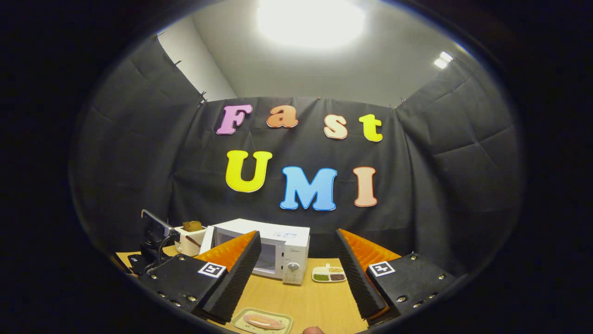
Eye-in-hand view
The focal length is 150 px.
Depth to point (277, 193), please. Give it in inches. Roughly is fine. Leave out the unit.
36

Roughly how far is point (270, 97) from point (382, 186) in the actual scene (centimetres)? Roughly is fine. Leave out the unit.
121

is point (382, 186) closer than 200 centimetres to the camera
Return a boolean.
true

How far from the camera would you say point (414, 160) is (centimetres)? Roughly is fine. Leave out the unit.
79

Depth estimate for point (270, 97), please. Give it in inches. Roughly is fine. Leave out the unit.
46

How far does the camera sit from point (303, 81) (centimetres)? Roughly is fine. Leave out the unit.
223

